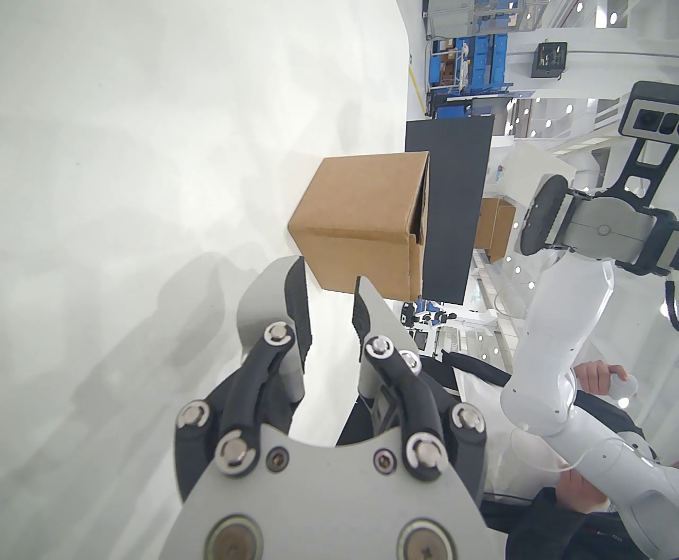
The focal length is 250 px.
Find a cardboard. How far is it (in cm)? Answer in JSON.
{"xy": [359, 220], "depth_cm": 15.5}
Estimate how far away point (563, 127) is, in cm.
526.0
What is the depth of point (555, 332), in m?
0.348
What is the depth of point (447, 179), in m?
0.978
